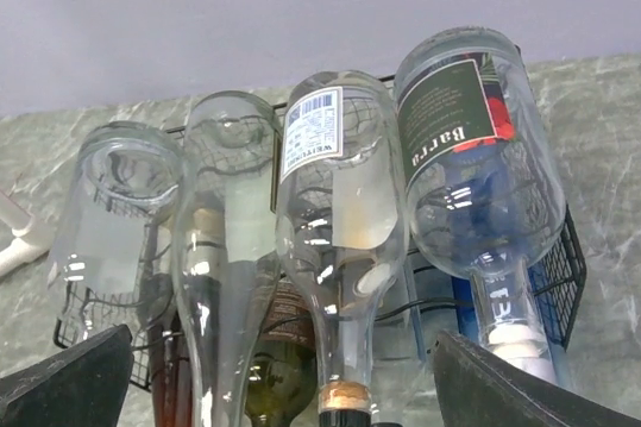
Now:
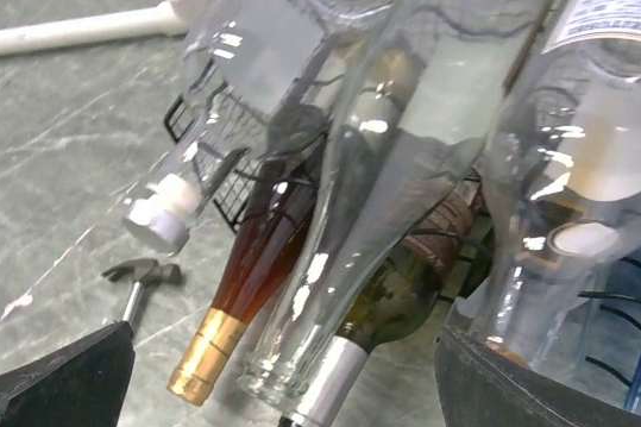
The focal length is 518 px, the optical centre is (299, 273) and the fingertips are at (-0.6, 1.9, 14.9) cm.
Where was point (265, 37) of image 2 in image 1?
[101, 253]
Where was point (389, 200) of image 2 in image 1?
[237, 315]
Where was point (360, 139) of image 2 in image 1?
[204, 280]
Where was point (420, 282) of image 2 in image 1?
[297, 358]
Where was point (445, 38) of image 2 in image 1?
[228, 181]
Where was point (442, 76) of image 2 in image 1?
[237, 209]
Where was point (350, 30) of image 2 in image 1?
[162, 208]
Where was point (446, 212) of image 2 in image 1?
[288, 300]
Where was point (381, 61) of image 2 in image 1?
[192, 219]
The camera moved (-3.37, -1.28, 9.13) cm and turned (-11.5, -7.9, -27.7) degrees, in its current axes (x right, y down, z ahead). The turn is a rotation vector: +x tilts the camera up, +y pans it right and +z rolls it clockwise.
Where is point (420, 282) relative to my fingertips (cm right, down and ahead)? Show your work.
Same point in image 1: (297, 358)
Lens distortion: small
Without the rotation = (297, 358) rotated by (11.5, 7.9, 27.7) degrees = (351, 264)
Shift in x = 351 - 420 = -69 px
Pixels from centre = 351 - 299 = 52 px
Depth = (focal length × move right - pixels from centre × move ahead) / shift = (518 × (-3.37) - 52 × 9.13) / (-69) = (-1745.66 - 474.76) / (-69) = -2220.42 / (-69) = 32.2 cm
Right of the camera = (x - centre x) × depth / focal length = (420 - 299) × 32.2 / 518 = 7.5 cm
Down from the camera = (y - centre y) × depth / focal length = (282 - 273) × 32.2 / 518 = 0.6 cm
From the fingertips = (right, down, depth) - fingertips = (7.5, 0.6, 32.2) - (-0.6, 1.9, 14.9) = (8.1, -1.3, 17.3) cm
Between the fingers? no
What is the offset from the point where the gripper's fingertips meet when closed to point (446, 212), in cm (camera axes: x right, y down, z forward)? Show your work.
Same point in image 1: (288, 300)
Lens distortion: small
Without the rotation = (288, 300) rotated by (11.5, 7.9, 27.7) degrees = (371, 208)
Shift in x = 371 - 446 = -75 px
Pixels from centre = 371 - 299 = 72 px
Depth = (focal length × move right - pixels from centre × move ahead) / shift = (518 × (-3.37) - 72 × 9.13) / (-75) = (-1745.66 - 657.36) / (-75) = -2403.02 / (-75) = 32.0 cm
Right of the camera = (x - centre x) × depth / focal length = (446 - 299) × 32.0 / 518 = 9.1 cm
Down from the camera = (y - centre y) × depth / focal length = (212 - 273) × 32.0 / 518 = -3.8 cm
From the fingertips = (right, down, depth) - fingertips = (9.1, -3.8, 32.0) - (-0.6, 1.9, 14.9) = (9.7, -5.7, 17.1) cm
Between the fingers? no
